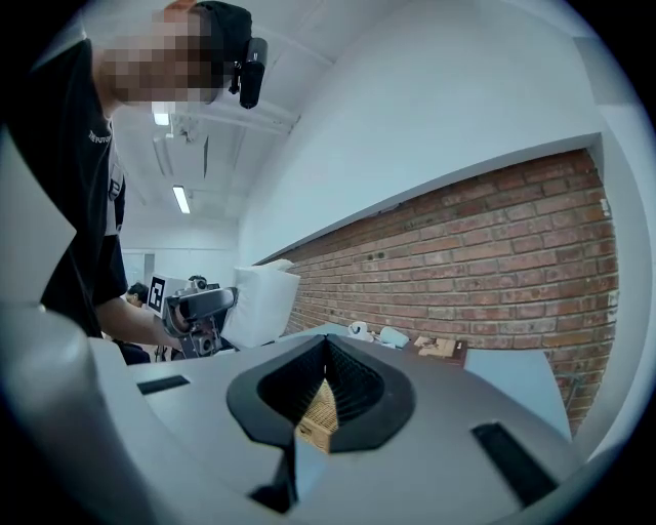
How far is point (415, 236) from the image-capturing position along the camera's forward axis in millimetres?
658

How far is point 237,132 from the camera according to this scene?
165.1 centimetres

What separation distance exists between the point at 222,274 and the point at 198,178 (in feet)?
8.890

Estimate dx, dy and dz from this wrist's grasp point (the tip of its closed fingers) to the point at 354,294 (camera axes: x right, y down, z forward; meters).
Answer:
(0.172, 0.159, 0.854)

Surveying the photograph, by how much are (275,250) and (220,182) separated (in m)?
2.410

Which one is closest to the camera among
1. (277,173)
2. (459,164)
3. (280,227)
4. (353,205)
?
(459,164)

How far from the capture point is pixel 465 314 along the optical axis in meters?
0.481

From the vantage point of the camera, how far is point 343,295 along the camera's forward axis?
1033mm

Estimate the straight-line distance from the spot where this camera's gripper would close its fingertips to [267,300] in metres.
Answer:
0.106

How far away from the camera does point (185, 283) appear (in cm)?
21.0

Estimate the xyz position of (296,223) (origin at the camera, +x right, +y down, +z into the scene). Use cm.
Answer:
(-26.8, -32.9, 128.7)

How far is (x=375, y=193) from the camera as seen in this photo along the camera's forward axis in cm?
67.7

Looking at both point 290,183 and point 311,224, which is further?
point 290,183

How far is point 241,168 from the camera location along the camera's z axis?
2.380 meters

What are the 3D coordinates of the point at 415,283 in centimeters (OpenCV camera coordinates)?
(40.6, 10.3, 66.0)

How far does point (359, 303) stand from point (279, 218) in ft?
4.043

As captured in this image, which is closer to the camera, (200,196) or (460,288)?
(460,288)

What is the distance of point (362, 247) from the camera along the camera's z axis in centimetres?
90.9

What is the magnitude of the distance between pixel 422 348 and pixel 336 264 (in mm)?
731

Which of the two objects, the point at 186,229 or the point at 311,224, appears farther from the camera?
the point at 186,229

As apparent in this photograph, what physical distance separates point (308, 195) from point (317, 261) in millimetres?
541

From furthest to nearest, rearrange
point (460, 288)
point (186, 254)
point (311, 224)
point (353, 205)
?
point (186, 254) > point (311, 224) > point (353, 205) > point (460, 288)

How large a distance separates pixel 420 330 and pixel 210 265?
5008mm

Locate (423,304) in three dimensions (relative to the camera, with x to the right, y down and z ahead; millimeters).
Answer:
(434, 194, 625)

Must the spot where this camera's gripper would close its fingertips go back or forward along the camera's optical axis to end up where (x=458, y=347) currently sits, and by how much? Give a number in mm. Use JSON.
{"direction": "forward", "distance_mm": 336}

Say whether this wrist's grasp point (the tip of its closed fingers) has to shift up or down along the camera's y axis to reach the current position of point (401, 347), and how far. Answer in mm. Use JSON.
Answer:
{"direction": "down", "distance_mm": 321}

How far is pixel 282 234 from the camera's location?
153.9 centimetres
